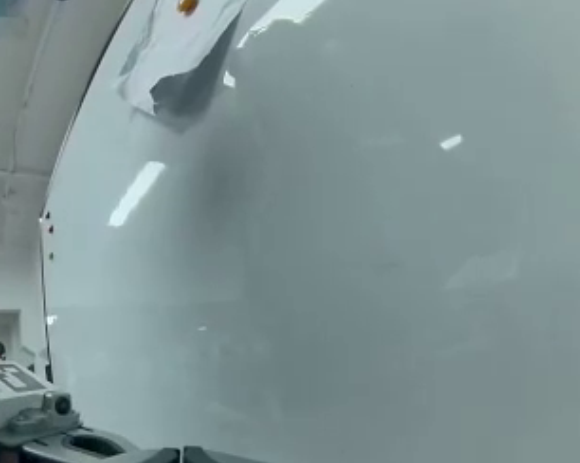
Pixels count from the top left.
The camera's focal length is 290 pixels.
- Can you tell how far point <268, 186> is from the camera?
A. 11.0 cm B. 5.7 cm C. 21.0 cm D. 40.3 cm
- C
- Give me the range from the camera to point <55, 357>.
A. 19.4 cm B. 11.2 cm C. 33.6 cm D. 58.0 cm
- D
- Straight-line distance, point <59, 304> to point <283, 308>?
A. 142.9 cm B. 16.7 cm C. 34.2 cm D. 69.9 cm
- D
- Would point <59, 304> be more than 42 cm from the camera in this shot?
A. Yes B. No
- A
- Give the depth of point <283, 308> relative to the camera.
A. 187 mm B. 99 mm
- A
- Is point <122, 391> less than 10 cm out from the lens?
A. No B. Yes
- A
